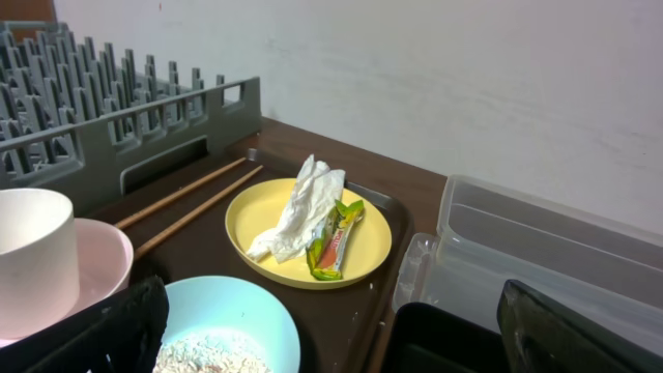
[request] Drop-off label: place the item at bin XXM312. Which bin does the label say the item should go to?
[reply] The label says the item should go to bin XXM312.
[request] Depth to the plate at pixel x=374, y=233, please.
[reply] ~391 mm
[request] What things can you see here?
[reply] Dish rack, cups, chopsticks, yellow plate, tissue, wrapper, blue dish, clear container, black bin
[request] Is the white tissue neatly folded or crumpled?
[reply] The white tissue is crumpled.
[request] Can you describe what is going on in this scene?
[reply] A dark tabletop holds a yellow plate with a crumpled white tissue and a colourful wrapper on it, next to a pair of chopsticks and some cups. A light blue dish with white grains sits near the front, and a grey dish rack stands at the left. On the right there is a clear plastic container and a black bin or tray, with a plain pale wall behind.
